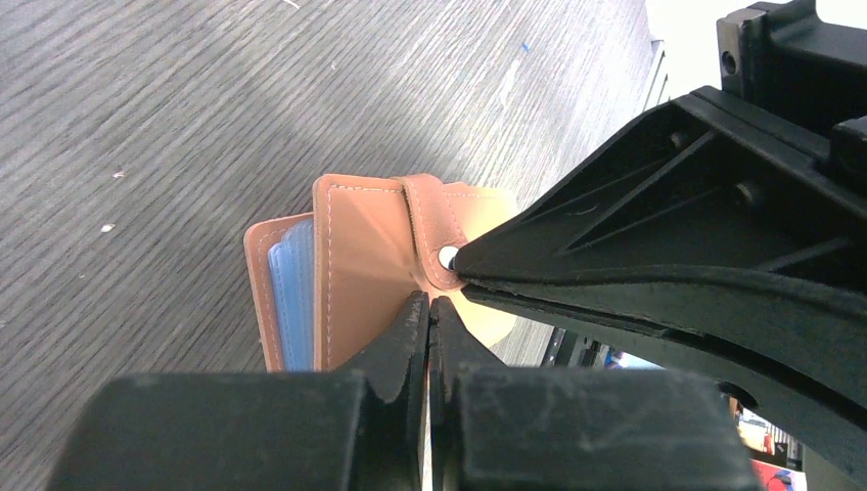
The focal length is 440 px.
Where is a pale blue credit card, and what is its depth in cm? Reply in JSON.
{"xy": [290, 255], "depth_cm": 12.2}
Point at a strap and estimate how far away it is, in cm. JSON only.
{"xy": [438, 232], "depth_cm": 14.6}
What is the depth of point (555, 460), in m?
0.030
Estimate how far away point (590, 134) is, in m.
0.324
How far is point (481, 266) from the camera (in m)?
0.133
